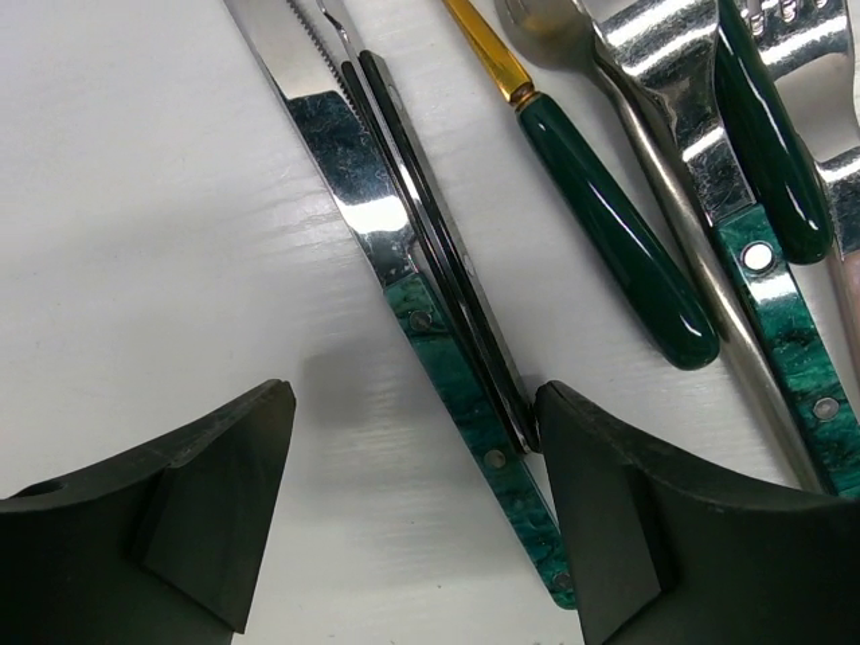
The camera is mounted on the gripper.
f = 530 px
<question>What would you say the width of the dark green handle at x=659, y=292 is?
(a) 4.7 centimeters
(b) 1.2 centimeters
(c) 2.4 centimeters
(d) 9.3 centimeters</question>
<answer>b</answer>
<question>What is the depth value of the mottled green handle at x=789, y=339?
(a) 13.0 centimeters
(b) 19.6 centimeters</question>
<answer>a</answer>
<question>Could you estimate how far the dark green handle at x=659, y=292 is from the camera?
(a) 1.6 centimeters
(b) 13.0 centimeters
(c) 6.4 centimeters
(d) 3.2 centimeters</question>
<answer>b</answer>
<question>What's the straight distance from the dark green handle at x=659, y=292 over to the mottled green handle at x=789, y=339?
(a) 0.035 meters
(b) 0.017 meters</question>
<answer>a</answer>
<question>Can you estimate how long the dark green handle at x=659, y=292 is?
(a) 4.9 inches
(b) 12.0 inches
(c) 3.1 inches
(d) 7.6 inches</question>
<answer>c</answer>
